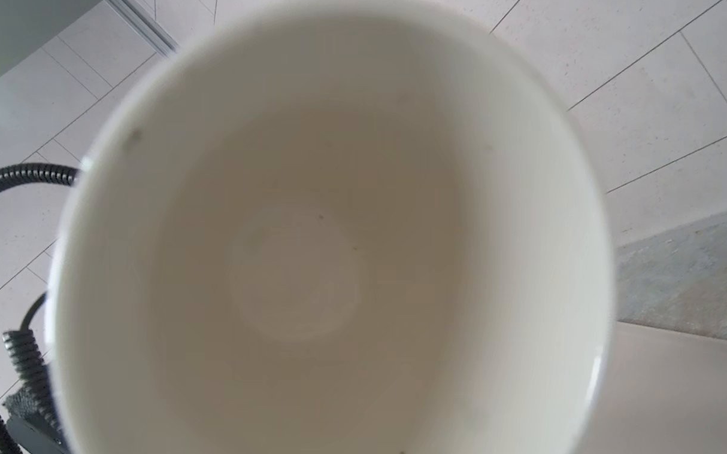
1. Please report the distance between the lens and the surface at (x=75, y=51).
About 845 mm.
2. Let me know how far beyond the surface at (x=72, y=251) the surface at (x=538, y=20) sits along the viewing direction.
About 449 mm.
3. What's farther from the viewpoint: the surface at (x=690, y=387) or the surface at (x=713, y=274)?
The surface at (x=713, y=274).
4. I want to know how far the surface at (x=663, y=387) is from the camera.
About 368 mm.
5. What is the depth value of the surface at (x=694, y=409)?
About 331 mm.
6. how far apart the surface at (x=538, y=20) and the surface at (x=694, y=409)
About 410 mm.
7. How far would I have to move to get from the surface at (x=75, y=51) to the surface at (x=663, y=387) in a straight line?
About 1070 mm.
